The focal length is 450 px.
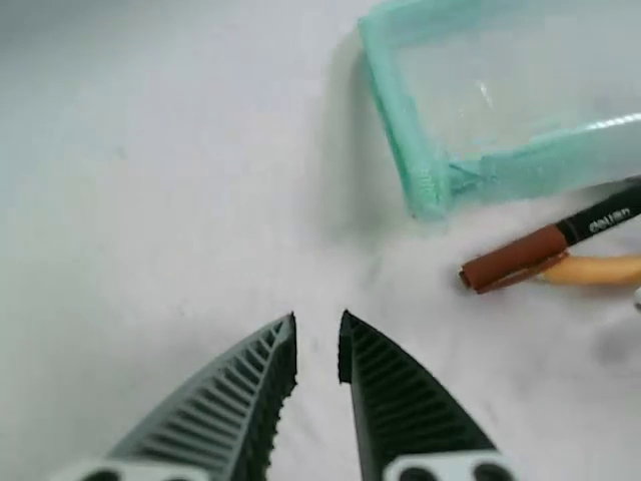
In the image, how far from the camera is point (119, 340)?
212 mm

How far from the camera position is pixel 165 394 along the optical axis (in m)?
0.201

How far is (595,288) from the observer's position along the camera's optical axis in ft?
0.576

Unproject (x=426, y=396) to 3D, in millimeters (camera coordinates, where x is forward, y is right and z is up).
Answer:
(98, 22, -33)

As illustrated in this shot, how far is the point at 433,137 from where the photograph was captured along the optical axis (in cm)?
20.6

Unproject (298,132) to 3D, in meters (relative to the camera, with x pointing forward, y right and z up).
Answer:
(0.220, -0.011, 0.053)

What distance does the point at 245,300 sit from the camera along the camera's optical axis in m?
0.204

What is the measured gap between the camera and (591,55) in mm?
200

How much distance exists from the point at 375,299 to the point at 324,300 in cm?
2.2

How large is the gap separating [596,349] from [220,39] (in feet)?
0.753

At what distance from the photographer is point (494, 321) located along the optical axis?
7.09 inches

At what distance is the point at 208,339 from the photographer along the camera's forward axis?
20.3cm

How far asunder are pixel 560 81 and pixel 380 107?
7.9 cm

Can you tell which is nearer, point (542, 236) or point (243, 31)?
point (542, 236)

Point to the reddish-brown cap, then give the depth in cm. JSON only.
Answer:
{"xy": [546, 245], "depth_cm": 17.2}

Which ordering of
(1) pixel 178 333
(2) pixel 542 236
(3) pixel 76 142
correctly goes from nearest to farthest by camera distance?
(2) pixel 542 236 < (1) pixel 178 333 < (3) pixel 76 142

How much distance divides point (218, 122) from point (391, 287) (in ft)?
0.399

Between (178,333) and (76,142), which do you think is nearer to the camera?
(178,333)
